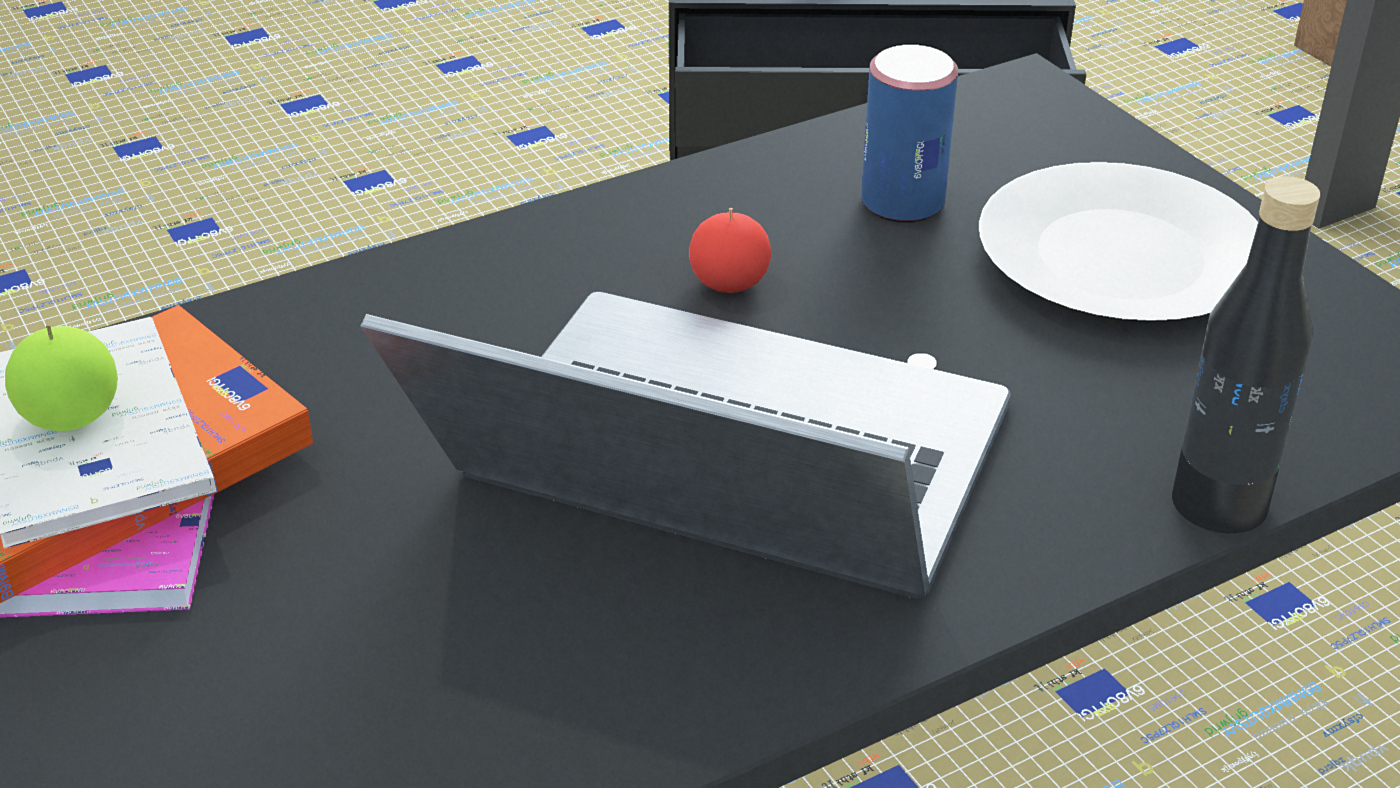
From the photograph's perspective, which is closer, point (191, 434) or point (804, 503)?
point (804, 503)

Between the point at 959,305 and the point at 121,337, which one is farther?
the point at 959,305

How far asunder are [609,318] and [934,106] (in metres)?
0.29

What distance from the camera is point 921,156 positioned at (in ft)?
4.60

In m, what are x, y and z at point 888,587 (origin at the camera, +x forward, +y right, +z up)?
(1.114, 0.113, -0.116)

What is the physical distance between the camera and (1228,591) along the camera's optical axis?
8.089 ft

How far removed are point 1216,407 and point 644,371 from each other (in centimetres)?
38.1

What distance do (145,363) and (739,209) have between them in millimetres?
482

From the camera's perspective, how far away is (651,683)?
1059mm

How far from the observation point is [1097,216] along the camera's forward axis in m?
1.44

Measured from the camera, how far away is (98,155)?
3338mm

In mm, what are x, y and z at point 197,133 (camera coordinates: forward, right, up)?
(3402, -917, 475)

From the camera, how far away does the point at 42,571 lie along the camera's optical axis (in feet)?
3.58

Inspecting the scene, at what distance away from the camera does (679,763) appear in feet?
3.32

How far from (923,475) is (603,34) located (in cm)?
267.0

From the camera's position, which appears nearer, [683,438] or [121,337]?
[683,438]

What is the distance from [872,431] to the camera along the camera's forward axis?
122.1 cm
